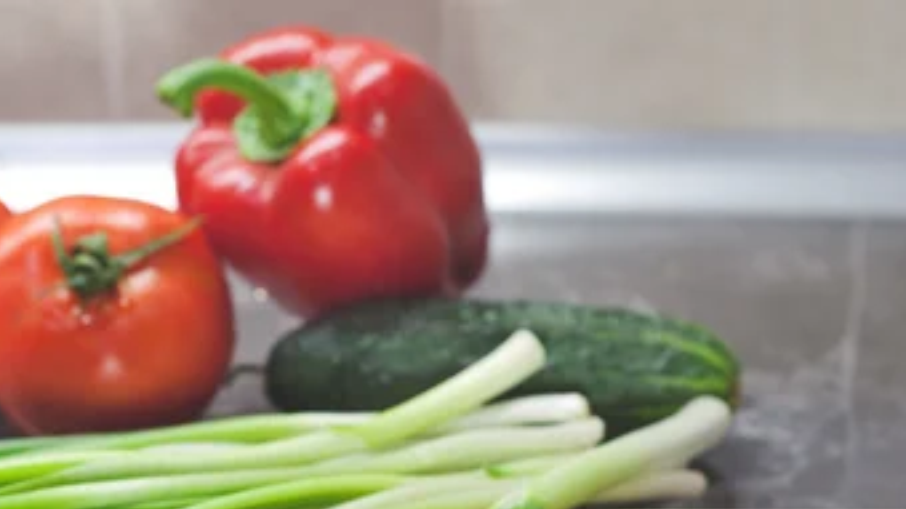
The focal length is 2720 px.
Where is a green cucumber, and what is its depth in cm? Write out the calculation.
Position in the image: (470, 331)
Opposite edges: (273, 353), (736, 363)
Span in the image = √((736 − 273)² + (363 − 353)²) = 463 px
True span ≈ 12.3 cm
Depth = focal length × true span / span in the image = 2720 × 12.3 / 463 = 72.3 cm
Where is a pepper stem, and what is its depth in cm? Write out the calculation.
Position in the image: (262, 99)
Opposite edges: (161, 81), (331, 121)
Span in the image = √((331 − 161)² + (121 − 81)²) = 175 px
True span ≈ 4.8 cm
Depth = focal length × true span / span in the image = 2720 × 4.8 / 175 = 74.6 cm
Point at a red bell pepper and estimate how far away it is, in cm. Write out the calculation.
Position in the image: (331, 169)
Opposite edges: (166, 75), (486, 257)
Span in the image = √((486 − 166)² + (257 − 75)²) = 368 px
True span ≈ 10.2 cm
Depth = focal length × true span / span in the image = 2720 × 10.2 / 368 = 75.4 cm
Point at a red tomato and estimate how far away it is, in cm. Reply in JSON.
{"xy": [99, 318], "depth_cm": 70.4}
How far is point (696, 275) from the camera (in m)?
0.855
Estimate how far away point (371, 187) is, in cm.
74.4
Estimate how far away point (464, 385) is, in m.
0.704
